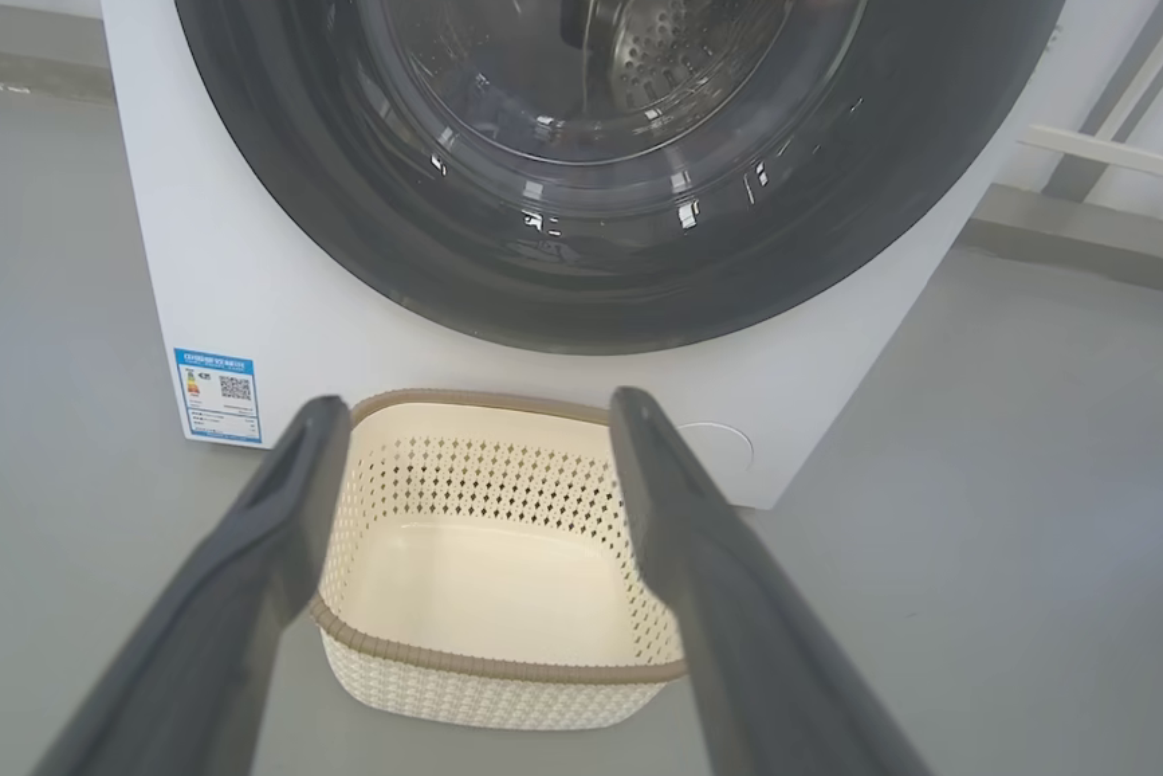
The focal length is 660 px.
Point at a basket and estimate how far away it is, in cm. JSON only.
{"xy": [494, 623], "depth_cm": 51.9}
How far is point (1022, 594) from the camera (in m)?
0.611
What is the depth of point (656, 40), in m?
0.398
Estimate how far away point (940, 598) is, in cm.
59.6
